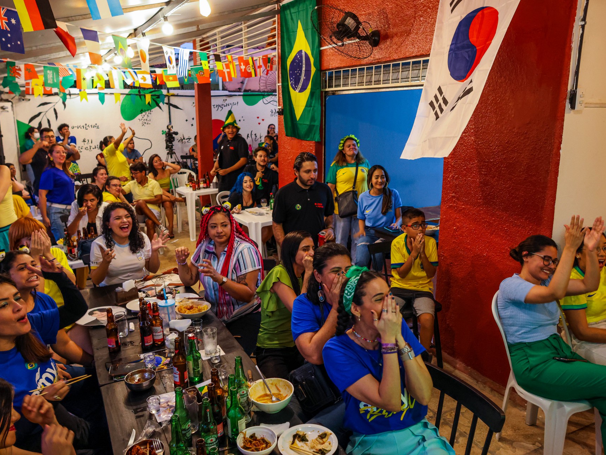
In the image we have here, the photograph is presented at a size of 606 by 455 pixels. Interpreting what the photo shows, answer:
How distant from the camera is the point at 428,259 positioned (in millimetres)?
3986

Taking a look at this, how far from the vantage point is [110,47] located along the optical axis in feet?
26.3

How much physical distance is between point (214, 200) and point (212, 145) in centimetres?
397

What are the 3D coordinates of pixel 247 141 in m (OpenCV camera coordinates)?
(-1.96, -3.07, 15.76)

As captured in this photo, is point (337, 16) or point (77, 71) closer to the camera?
point (337, 16)

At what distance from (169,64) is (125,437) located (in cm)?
656

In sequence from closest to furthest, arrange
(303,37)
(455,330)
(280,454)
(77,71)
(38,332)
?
(280,454)
(38,332)
(455,330)
(303,37)
(77,71)

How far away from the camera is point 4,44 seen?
341 cm

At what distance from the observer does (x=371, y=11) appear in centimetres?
479

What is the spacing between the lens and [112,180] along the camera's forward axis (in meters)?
6.23

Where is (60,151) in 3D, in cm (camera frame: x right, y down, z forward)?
(-320, -101, 584)

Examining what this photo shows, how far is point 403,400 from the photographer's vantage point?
202 centimetres

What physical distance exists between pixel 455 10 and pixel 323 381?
2562 mm

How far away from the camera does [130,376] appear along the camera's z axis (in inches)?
89.6

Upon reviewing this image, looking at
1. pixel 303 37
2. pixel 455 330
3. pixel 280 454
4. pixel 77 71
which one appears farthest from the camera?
pixel 77 71

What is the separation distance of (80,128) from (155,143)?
2.24 m

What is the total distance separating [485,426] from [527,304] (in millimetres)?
1037

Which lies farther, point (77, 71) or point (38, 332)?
point (77, 71)

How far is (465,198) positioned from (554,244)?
99 centimetres

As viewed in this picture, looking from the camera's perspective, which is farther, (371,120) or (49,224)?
(371,120)

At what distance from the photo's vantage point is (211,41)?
10587mm

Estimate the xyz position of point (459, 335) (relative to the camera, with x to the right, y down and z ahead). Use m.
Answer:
(1.36, 0.94, 3.88)

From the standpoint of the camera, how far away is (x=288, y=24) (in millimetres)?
6272
